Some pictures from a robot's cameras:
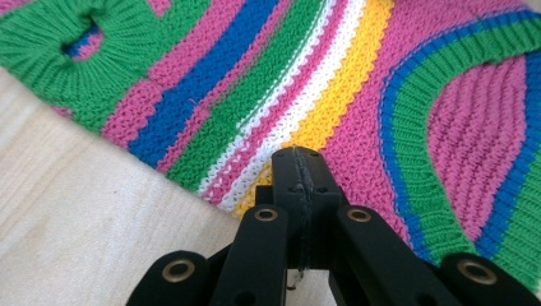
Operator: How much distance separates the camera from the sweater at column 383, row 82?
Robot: The z-distance from the camera to the sweater at column 383, row 82 is 13 cm.
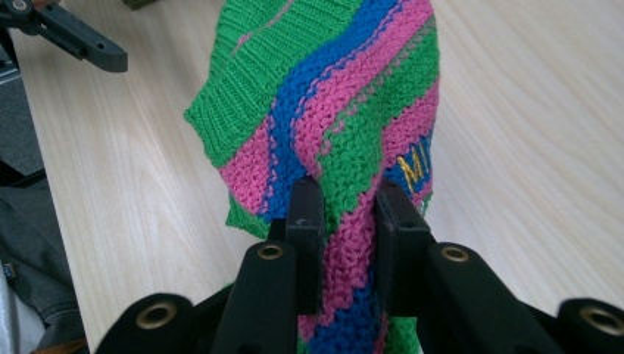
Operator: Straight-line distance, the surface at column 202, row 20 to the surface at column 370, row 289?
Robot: The surface at column 202, row 20 and the surface at column 370, row 289 sit about 29 cm from each other.
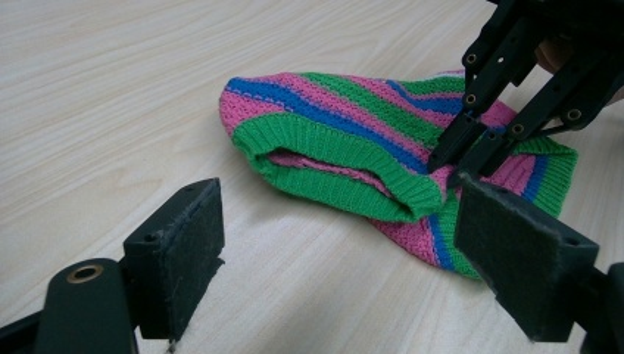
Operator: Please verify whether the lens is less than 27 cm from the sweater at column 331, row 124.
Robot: yes
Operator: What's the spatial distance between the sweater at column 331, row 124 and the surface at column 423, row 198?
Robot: The sweater at column 331, row 124 and the surface at column 423, row 198 sit about 7 cm from each other.
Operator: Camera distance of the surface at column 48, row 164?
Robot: In this image, the depth of the surface at column 48, row 164 is roughly 18 cm.
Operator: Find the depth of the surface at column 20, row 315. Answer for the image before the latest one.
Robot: The distance between the lens and the surface at column 20, row 315 is 28 cm.
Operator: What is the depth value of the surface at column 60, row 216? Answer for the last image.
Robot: The surface at column 60, row 216 sits 16 cm from the camera.
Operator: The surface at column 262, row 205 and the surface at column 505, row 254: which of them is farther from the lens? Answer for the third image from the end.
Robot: When the surface at column 262, row 205 and the surface at column 505, row 254 are compared by camera distance, the farther is the surface at column 505, row 254.
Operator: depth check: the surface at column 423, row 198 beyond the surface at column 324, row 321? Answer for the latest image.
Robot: yes
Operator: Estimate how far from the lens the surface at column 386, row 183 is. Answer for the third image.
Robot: Measured from the camera, the surface at column 386, row 183 is 18 cm away.
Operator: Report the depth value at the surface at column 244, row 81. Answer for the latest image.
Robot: Judging by eye, the surface at column 244, row 81 is 19 cm from the camera.
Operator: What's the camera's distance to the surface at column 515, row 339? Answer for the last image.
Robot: Judging by eye, the surface at column 515, row 339 is 15 cm from the camera.
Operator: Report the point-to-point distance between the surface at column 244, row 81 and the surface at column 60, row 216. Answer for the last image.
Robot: From the surface at column 244, row 81 to the surface at column 60, row 216 it is 12 cm.
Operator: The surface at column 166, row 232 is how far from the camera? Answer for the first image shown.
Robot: Seen from the camera, the surface at column 166, row 232 lies at a depth of 11 cm.
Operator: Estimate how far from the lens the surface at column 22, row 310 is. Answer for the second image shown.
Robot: The surface at column 22, row 310 appears at a camera distance of 28 cm.
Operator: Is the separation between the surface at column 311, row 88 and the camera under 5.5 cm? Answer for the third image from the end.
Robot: no
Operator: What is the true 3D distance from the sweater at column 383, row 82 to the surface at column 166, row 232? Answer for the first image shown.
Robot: The surface at column 166, row 232 lies at a distance from the sweater at column 383, row 82 of about 11 cm.
